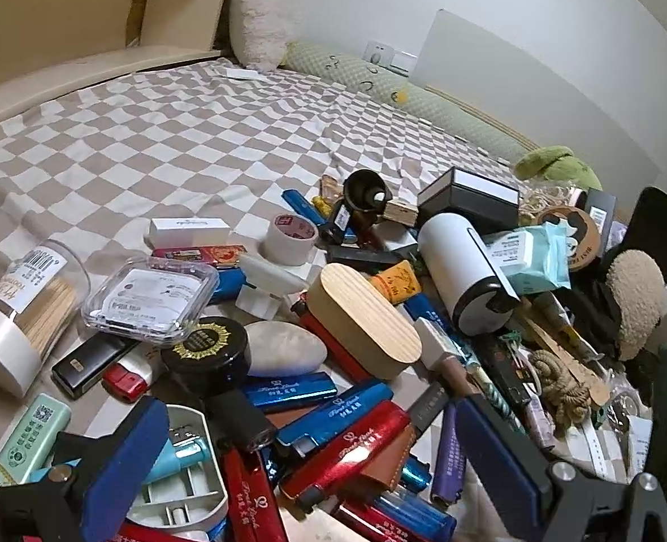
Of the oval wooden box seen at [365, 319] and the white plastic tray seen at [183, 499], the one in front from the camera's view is the white plastic tray.
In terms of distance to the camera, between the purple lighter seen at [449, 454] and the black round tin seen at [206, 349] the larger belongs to the purple lighter.
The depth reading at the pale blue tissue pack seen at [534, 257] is 32 centimetres.
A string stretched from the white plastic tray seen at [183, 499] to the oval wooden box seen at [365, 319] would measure 16 centimetres.
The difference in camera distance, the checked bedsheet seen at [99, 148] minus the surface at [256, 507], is 19 centimetres.
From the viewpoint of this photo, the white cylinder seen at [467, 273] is 29 centimetres away.
